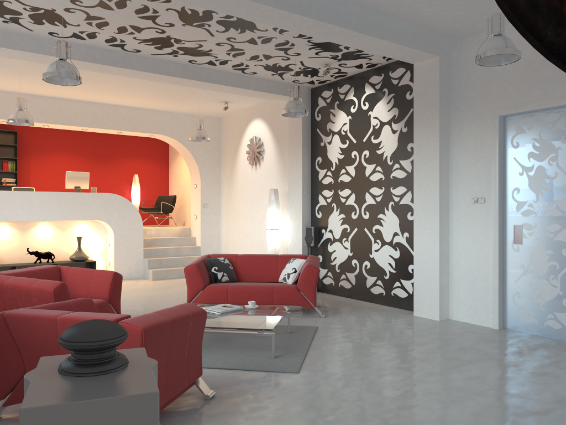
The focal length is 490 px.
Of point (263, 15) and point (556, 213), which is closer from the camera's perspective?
point (263, 15)

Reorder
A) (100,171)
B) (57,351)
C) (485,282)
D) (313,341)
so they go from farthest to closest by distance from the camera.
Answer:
(100,171) → (485,282) → (313,341) → (57,351)

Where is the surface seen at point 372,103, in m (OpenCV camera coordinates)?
(1.34, -1.62, 7.32)

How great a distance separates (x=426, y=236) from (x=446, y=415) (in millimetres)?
3271

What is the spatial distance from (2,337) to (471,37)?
5.78m

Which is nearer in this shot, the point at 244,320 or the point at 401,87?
the point at 244,320

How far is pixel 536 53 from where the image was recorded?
533 cm

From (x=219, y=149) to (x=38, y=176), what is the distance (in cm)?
448

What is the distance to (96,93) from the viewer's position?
8836mm

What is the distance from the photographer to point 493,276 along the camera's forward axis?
5.72 m

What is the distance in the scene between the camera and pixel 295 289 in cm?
633

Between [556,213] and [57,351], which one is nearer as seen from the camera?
[57,351]

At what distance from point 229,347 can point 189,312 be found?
1.62 meters

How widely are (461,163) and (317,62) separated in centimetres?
249

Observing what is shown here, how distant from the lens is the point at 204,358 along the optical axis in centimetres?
450

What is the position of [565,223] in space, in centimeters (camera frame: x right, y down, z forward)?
(298, 12, 518)

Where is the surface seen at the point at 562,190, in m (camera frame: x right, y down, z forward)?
(2.97, -0.24, 5.20)

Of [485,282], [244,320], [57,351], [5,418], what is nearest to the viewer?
[57,351]

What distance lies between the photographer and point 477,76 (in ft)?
19.4

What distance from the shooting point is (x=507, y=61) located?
4.46m

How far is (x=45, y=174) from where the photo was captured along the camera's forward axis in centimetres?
1183

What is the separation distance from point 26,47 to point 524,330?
6.73 meters

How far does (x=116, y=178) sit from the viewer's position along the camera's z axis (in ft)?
42.0
